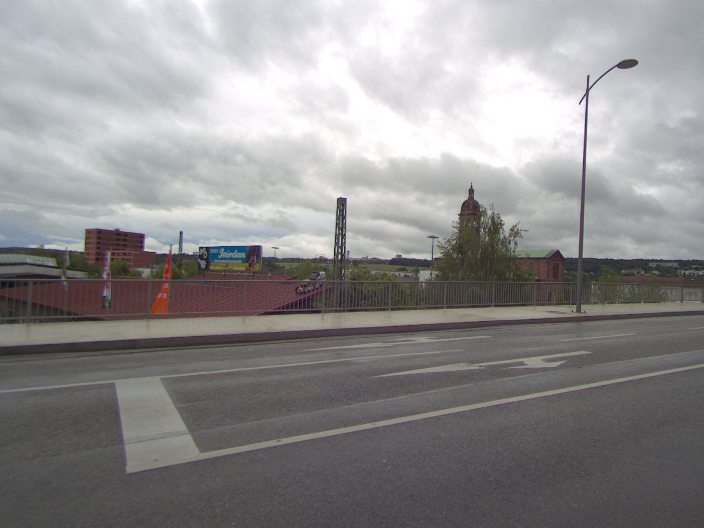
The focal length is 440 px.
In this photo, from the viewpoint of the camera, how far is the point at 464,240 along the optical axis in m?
29.8

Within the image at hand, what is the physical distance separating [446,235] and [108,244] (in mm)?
22199

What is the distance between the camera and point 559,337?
25.2 feet

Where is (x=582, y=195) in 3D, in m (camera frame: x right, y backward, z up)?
(8.75, -16.40, 2.48)

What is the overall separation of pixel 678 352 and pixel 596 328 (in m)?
3.17

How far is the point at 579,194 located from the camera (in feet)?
53.4

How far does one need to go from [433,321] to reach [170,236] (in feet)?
60.4

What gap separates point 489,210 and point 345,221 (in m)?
10.5

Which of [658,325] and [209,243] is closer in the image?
[658,325]

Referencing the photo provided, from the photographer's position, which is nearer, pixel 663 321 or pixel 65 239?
pixel 663 321

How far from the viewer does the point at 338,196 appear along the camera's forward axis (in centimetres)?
2207

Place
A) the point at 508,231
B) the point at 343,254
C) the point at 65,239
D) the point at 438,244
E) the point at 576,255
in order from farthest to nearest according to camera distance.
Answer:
1. the point at 65,239
2. the point at 438,244
3. the point at 508,231
4. the point at 343,254
5. the point at 576,255

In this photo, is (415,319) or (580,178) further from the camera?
(580,178)

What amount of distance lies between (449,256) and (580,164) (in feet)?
43.6

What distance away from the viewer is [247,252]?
118ft

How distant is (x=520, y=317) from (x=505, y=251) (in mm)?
16095

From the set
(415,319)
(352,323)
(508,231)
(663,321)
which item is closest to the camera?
(352,323)

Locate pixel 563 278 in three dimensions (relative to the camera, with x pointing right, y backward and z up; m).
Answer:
(9.49, -19.51, -0.63)

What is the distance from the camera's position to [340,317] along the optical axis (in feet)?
34.2

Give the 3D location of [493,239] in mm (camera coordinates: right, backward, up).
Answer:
(9115, -28072, 1518)

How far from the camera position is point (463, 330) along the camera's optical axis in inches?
331

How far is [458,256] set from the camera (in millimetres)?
30066

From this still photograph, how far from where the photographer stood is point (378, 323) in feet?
30.0
